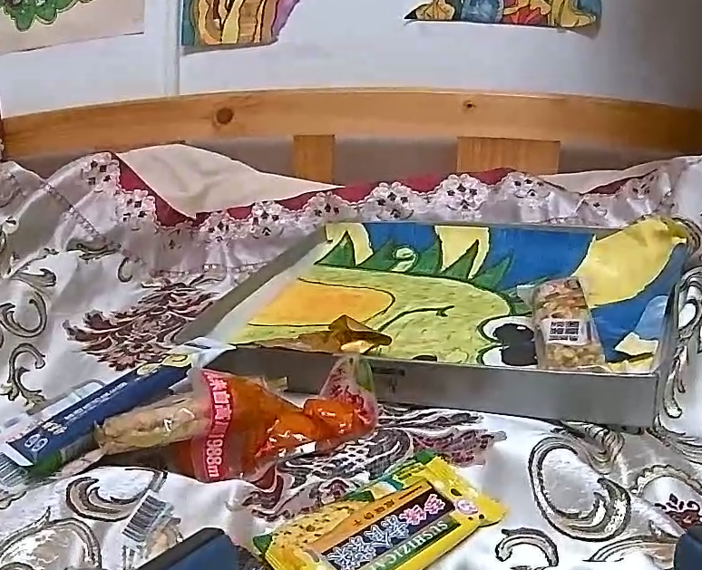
Calculate the distance from the point at <8, 141> to the point at <476, 507>. Use centimetres. Round it.
Answer:
78
Which is further into the scene, the point at <147, 218> or the point at <36, 551>?
Answer:
point at <147, 218>
whats closer to the camera the point at <476, 507> or the point at <628, 95>
Answer:
point at <476, 507>
Guess how far the point at <188, 568> is from the lens. Use centimetres. Round it.
Answer:
11
Distance of the point at <188, 568> relative to the point at <628, 95>, in centimetres? Round it.
Answer:
81
Compute the depth of the point at <682, 296> in camera coordinates. Use centimetres. Round it.
Answer:
45
